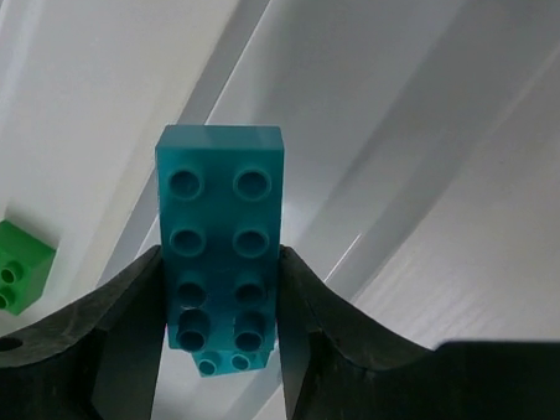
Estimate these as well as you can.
From the camera's view, which way should the green square brick at (10, 264) be slid if it is meant to get closer to the cyan-blue lego at (219, 171) sideways: right or left?
right
If this photo were printed as a transparency, would the green square brick at (10, 264) appear on the right or left when viewed face-up?
left
When a scanner sweeps this picture from top to bottom, does it reach the green square brick at (10, 264) earlier than the cyan-blue lego at (219, 171)?
no
